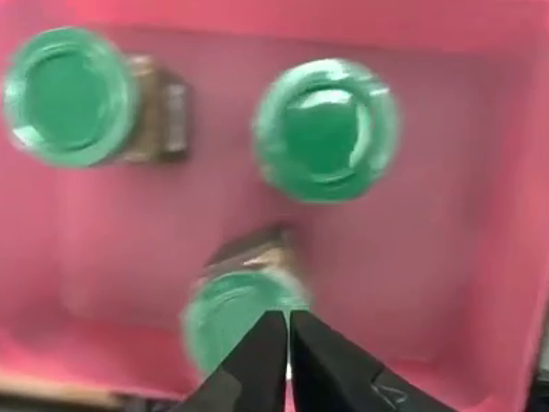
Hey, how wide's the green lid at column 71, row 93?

0.045 m

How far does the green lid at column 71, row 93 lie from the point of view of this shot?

0.149 m

